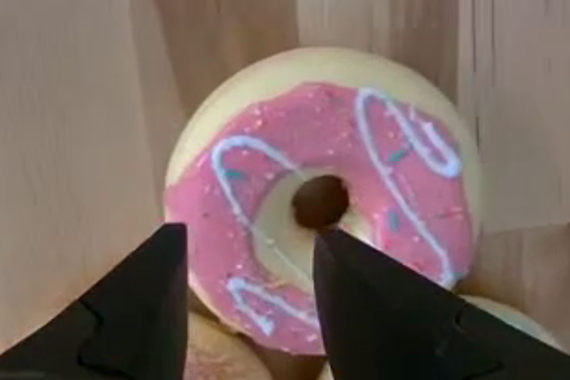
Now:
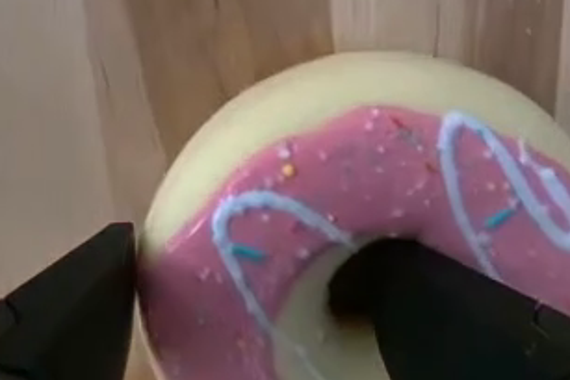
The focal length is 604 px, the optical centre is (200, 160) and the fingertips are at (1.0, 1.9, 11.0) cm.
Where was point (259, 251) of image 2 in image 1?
[241, 175]
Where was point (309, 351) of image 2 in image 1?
[276, 241]
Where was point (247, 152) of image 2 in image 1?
[235, 112]
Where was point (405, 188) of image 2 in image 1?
[335, 135]
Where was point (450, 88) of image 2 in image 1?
[364, 70]
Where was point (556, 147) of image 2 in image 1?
[438, 109]
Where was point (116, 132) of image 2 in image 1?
[151, 97]
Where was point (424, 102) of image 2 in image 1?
[346, 80]
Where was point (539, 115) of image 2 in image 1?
[428, 88]
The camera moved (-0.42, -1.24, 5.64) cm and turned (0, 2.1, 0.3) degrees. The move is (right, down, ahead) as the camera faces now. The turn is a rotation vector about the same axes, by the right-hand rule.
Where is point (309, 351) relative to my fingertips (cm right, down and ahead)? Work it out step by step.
Same point in image 1: (276, 241)
Lens distortion: small
Corrected for the turn = (276, 241) rotated by (0, -2.1, -0.3) degrees = (254, 240)
Parallax in y = 240 − 351 = -111 px
Pixels from centre = 240 − 160 = 80 px
Depth = (focal length × move down − pixels from centre × move ahead) ÷ parallax = (604 × (-1.24) − 80 × 5.64) ÷ (-111) = (-748.96 − 451.2) ÷ (-111) = -1200.16 ÷ (-111) = 10.8 cm
Right of the camera = (x − centre x) × depth ÷ focal length = (309 − 200) × 10.8 ÷ 604 = 1.9 cm
Down from the camera = (y − centre y) × depth ÷ focal length = (351 − 160) × 10.8 ÷ 604 = 3.4 cm
From the fingertips = (right, down, depth) − fingertips = (1.9, 3.4, 10.8) − (1.0, 1.9, 11.0) = (0.9, 1.5, -0.2) cm
Between the fingers? maybe
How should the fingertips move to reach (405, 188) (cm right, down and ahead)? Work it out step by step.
Same point in image 1: (335, 135)
Lens distortion: small
Corrected for the turn = (335, 135) rotated by (0, -2.1, -0.3) degrees = (312, 135)
Parallax in x = 312 − 405 = -93 px
Pixels from centre = 312 − 200 = 112 px
Depth = (focal length × move right − pixels from centre × move ahead) ÷ parallax = (604 × (-0.42) − 112 × 5.64) ÷ (-93) = (-253.68 − 631.68) ÷ (-93) = -885.36 ÷ (-93) = 9.5 cm
Right of the camera = (x − centre x) × depth ÷ focal length = (405 − 200) × 9.5 ÷ 604 = 3.2 cm
Down from the camera = (y − centre y) × depth ÷ focal length = (188 − 160) × 9.5 ÷ 604 = 0.4 cm
From the fingertips = (right, down, depth) − fingertips = (3.2, 0.4, 9.5) − (1.0, 1.9, 11.0) = (2.2, -1.5, -1.5) cm
Between the fingers? no
